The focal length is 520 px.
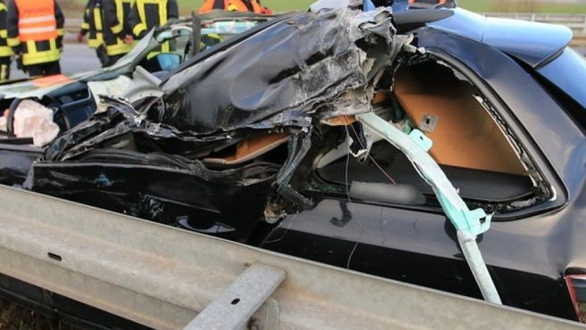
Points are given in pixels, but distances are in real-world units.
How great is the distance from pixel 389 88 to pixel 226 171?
0.75m

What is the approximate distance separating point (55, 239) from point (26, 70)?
20.3 ft

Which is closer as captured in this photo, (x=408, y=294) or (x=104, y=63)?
(x=408, y=294)

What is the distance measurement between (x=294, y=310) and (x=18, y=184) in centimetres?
200

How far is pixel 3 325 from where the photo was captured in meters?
2.71

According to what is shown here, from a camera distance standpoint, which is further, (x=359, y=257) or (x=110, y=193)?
(x=110, y=193)

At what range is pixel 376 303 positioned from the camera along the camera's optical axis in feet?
4.27

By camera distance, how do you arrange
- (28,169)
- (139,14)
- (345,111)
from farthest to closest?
(139,14) > (28,169) > (345,111)

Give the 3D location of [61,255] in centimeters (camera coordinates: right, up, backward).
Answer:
(-73, -28, -167)

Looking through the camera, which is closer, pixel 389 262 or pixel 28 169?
pixel 389 262

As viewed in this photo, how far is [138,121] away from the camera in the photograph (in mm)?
2198

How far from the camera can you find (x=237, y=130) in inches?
77.3

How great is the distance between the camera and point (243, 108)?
196cm

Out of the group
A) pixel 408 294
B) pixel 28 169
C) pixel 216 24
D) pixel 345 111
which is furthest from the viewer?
pixel 216 24

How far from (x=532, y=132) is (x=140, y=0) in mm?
6924

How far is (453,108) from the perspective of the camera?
7.31ft

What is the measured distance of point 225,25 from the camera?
420 centimetres

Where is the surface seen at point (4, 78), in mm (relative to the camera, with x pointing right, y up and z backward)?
(-3784, 1146, -6766)

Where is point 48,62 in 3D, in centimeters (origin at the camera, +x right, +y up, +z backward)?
(-329, 138, -694)

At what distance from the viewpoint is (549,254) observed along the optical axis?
1602 mm

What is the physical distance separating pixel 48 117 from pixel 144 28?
4.41m

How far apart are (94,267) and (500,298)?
1.25 metres

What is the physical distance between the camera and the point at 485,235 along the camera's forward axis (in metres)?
1.67
